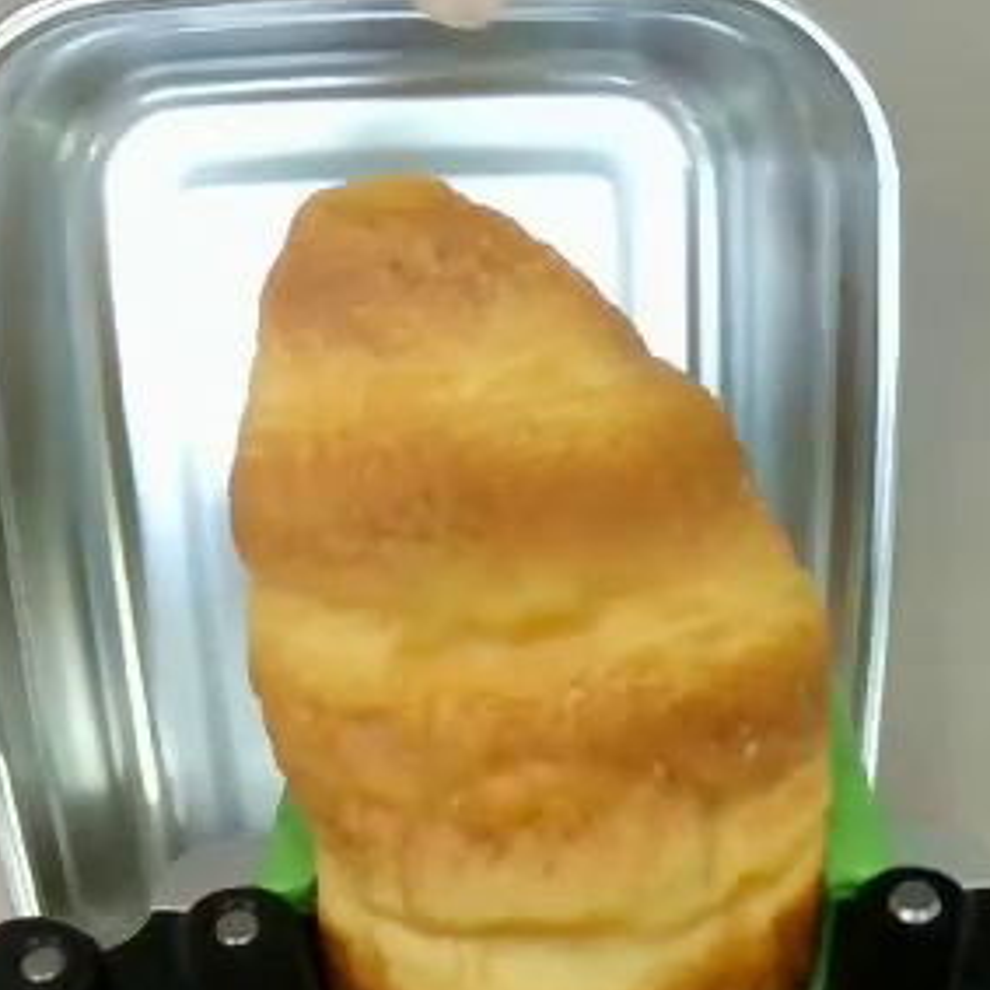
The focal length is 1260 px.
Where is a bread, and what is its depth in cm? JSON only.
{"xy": [536, 662], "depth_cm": 9.8}
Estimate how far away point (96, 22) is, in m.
0.144
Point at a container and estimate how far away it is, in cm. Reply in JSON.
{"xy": [26, 564], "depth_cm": 16.9}
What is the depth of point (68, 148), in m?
0.181
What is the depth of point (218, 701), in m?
0.219
